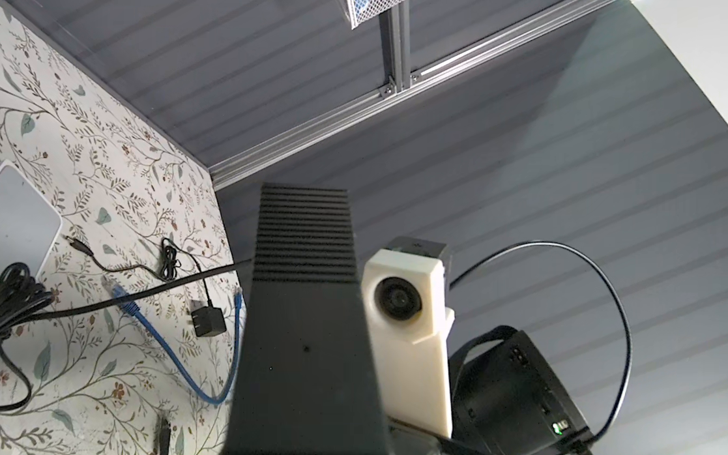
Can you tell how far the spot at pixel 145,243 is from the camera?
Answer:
538 millimeters
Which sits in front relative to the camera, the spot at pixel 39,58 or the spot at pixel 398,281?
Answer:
the spot at pixel 398,281
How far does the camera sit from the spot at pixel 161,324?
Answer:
509 millimeters
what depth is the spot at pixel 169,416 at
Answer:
464 millimeters
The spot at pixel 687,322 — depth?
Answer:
817 millimeters
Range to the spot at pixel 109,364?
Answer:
395 millimeters
